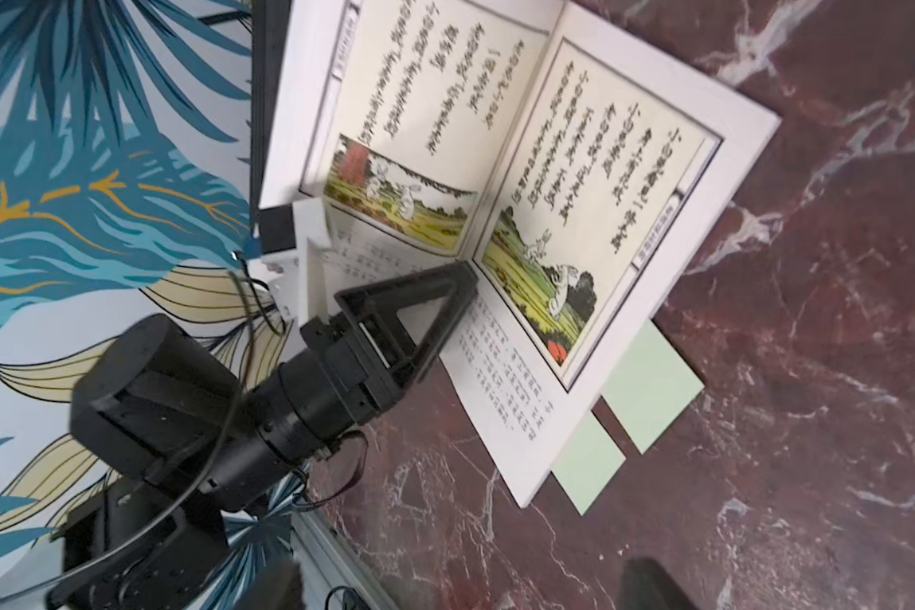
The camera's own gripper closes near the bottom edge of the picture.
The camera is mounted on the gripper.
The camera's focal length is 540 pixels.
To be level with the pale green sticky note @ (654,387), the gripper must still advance 0.162 m.
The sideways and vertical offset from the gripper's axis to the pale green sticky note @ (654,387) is 0.099 m right and 0.083 m down.
